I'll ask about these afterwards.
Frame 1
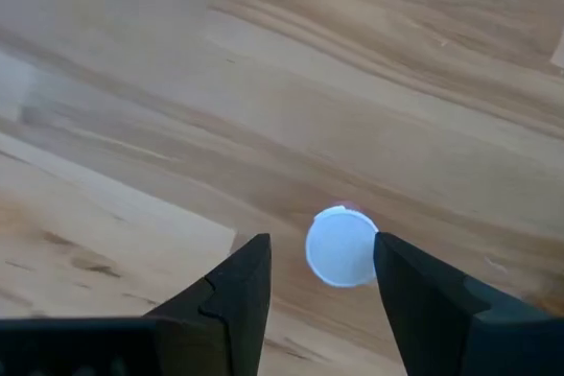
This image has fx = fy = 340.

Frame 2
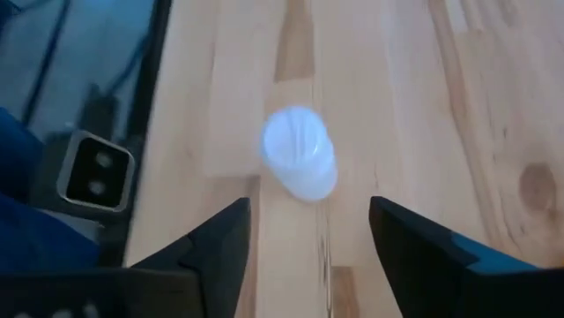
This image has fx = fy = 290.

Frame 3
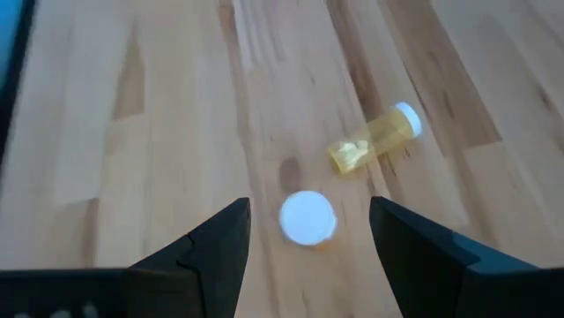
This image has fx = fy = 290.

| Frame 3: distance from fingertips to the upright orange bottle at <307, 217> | 1.2 inches. |
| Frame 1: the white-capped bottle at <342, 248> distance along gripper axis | 0.4 inches. |
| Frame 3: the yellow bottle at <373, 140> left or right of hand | Right. |
